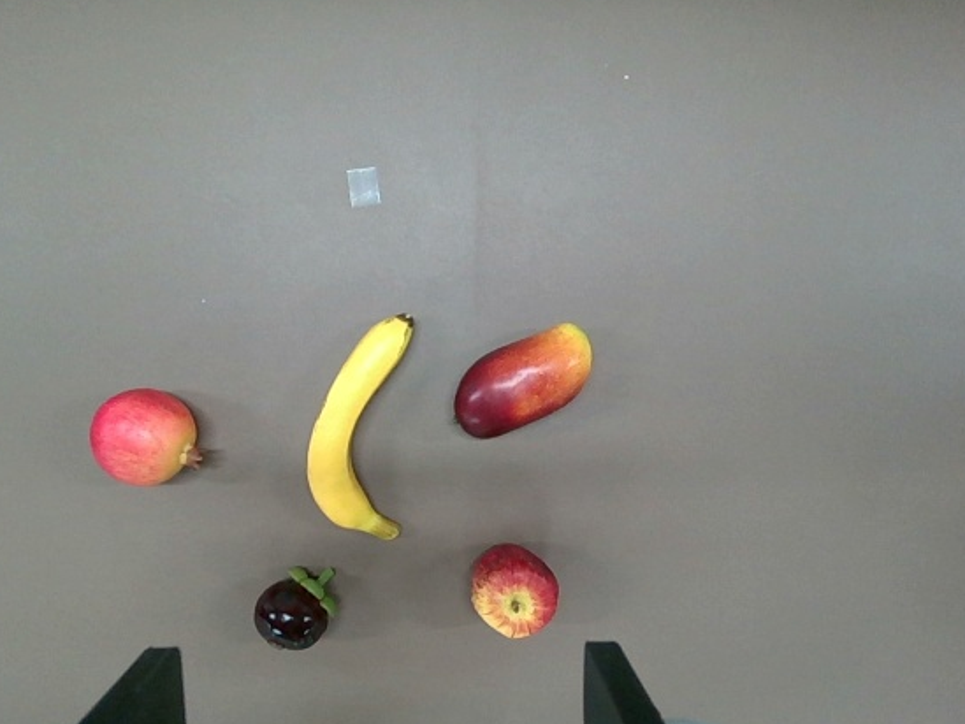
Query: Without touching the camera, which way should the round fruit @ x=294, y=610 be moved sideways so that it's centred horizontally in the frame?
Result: Right.
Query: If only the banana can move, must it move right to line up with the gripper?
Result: Yes.
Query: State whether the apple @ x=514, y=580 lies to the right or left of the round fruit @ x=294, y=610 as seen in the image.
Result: Right.
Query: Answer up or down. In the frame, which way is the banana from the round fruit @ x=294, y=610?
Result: Up.
